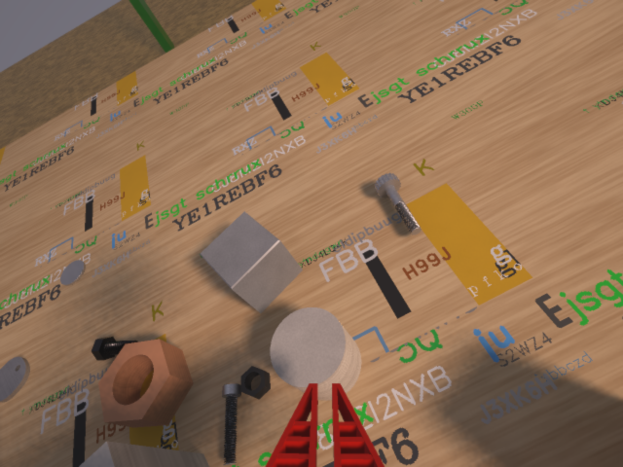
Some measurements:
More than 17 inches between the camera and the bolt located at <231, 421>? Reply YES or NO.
NO

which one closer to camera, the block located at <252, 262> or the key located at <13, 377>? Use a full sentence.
Of the two, the block located at <252, 262> and the key located at <13, 377>, the one nearest the camera is the block.

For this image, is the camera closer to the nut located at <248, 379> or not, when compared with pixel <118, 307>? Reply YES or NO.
YES

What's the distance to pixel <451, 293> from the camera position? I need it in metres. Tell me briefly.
The camera is separated from pixel <451, 293> by 0.180 metres.

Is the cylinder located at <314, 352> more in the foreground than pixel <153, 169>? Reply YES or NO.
YES

